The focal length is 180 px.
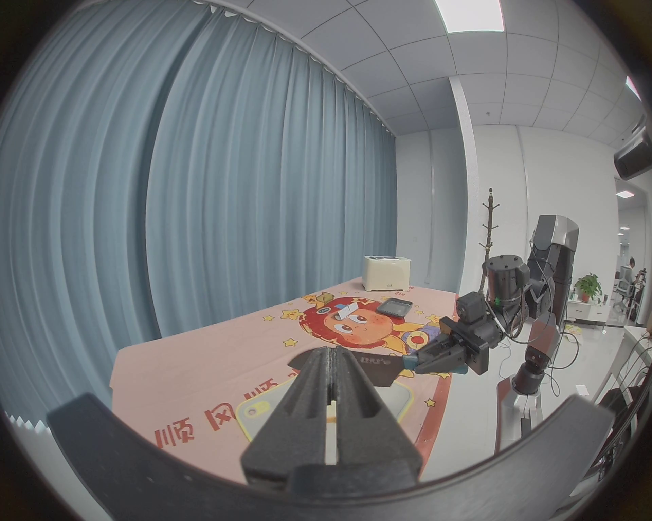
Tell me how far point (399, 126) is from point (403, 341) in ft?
10.869

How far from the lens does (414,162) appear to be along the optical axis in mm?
2605

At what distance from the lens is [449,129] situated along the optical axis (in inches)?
83.13

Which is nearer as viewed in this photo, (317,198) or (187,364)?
(187,364)

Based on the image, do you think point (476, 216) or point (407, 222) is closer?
point (476, 216)

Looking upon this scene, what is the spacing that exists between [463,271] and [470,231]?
395 millimetres

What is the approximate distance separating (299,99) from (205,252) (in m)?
1.420

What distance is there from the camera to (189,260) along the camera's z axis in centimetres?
77.4

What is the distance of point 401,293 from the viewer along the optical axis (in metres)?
0.806

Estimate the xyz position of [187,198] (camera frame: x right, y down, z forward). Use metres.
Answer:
(-0.697, -0.309, 0.727)

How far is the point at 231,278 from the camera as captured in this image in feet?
3.254

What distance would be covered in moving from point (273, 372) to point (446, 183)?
320.9cm

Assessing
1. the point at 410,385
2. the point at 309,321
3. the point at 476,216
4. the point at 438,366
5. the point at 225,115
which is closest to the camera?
the point at 438,366

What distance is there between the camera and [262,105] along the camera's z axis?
93.6 centimetres

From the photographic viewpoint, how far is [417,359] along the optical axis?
20.7cm

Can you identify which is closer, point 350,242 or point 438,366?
point 438,366

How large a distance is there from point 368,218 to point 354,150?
2.768 feet

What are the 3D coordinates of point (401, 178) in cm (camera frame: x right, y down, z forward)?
(132.9, -142.6, 278.2)

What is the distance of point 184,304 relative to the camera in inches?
30.47

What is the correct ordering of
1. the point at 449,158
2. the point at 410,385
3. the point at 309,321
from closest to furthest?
the point at 410,385, the point at 309,321, the point at 449,158

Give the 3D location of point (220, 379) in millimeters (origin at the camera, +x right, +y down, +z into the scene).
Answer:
(-205, 234, 272)

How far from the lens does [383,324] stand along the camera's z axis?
52.4 centimetres

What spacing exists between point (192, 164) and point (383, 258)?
1.106m
